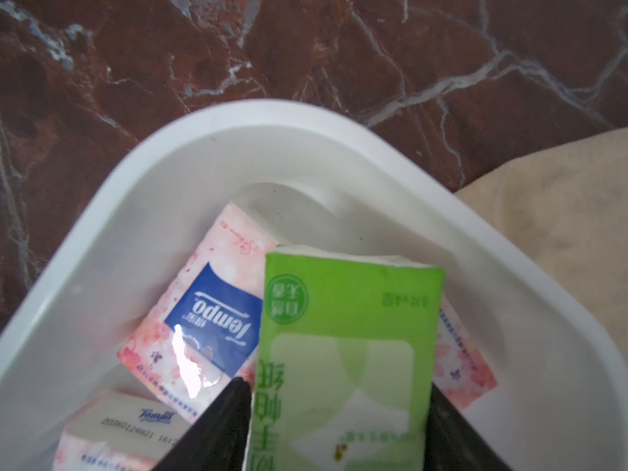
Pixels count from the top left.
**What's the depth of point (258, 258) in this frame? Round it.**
About 10 centimeters from the camera.

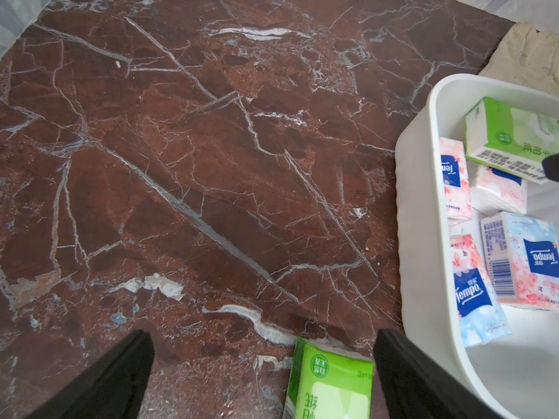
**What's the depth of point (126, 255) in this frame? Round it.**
About 18 centimeters from the camera.

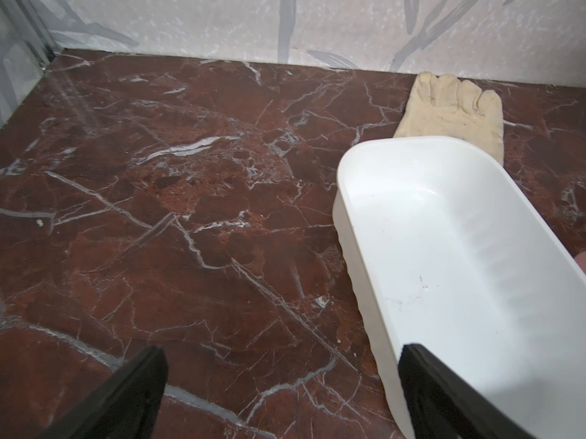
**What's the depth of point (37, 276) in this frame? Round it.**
About 21 centimeters from the camera.

